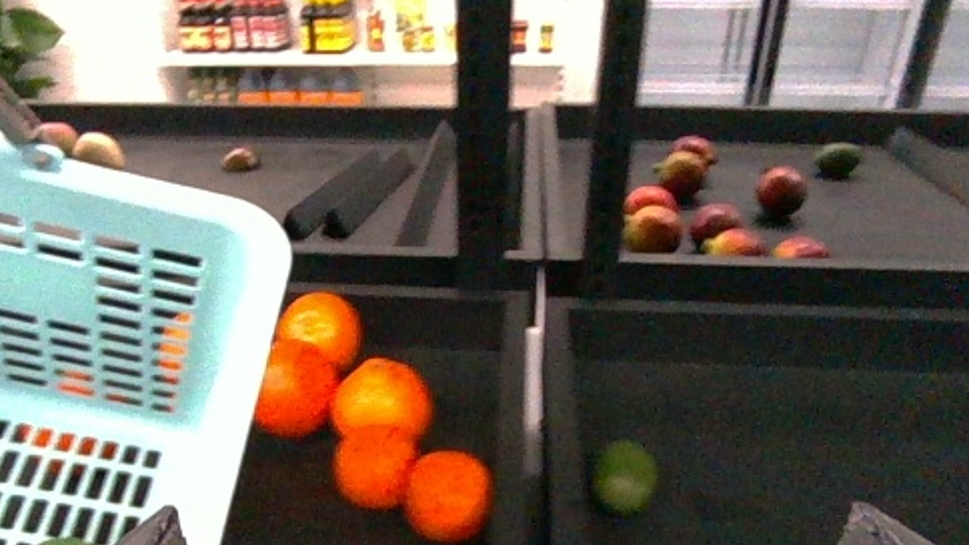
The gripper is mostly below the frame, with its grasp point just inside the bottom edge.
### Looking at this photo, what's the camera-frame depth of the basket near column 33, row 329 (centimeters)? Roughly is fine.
Relative to the camera, the basket near column 33, row 329 sits at a depth of 46 cm.

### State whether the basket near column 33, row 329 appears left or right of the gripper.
To line up with the basket near column 33, row 329, the gripper must shift left.

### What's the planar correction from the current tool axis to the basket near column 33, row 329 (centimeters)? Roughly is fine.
To center the basket near column 33, row 329 on the tool axis, the gripper moves 24 cm to the left and 15 cm down.

